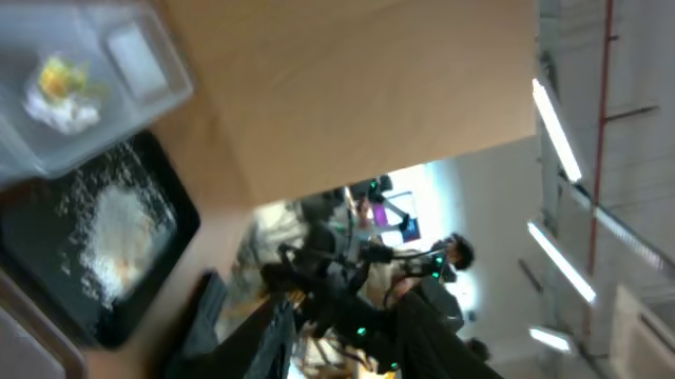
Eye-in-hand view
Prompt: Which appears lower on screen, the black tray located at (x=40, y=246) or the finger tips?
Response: In the photo, the finger tips appear lower than the black tray located at (x=40, y=246).

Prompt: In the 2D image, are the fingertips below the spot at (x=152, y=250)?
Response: Yes.

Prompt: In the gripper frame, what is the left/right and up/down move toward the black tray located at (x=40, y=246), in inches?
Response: It's 12.2 in left and 5.3 in down.

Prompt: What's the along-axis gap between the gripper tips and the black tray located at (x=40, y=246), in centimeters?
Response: Roughly 21.7 cm.

